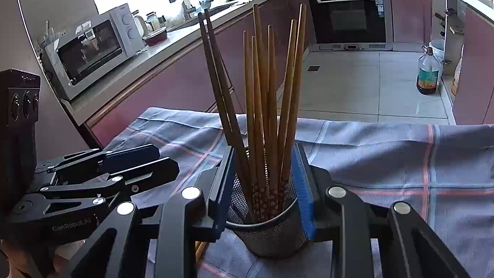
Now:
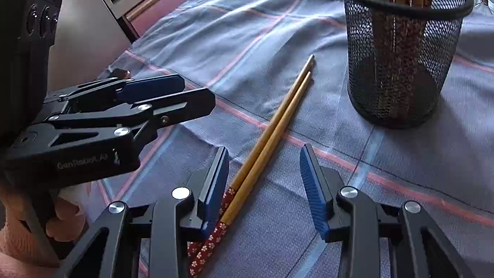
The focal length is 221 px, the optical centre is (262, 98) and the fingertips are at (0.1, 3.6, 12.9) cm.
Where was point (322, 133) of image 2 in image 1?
[222, 262]
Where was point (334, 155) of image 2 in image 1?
[228, 277]
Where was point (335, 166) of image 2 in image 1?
out of view
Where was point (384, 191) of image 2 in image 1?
out of view
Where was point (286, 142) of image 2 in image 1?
[200, 267]
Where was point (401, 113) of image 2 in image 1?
[270, 253]
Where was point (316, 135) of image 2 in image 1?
[218, 263]
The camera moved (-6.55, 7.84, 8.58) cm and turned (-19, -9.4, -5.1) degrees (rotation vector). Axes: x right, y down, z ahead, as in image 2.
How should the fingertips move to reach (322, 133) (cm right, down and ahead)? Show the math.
In image 1: (222, 262)
Lens distortion: too large to triangulate
Estimated depth ~ 15.7 cm
Right of the camera ~ 4.4 cm
Down from the camera ~ 2.6 cm
Offset = (right, down, depth) - fingertips = (4.4, 2.6, 15.7) - (0.1, 3.6, 12.9) = (4.3, -1.0, 2.8) cm
Between the fingers? no
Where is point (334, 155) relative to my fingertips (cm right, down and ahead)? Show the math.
In image 1: (228, 277)
Lens distortion: too large to triangulate
Estimated depth ~ 14.4 cm
Right of the camera ~ 5.0 cm
Down from the camera ~ 3.9 cm
Offset = (right, down, depth) - fingertips = (5.0, 3.9, 14.4) - (0.1, 3.6, 12.9) = (4.9, 0.3, 1.5) cm
Between the fingers? maybe
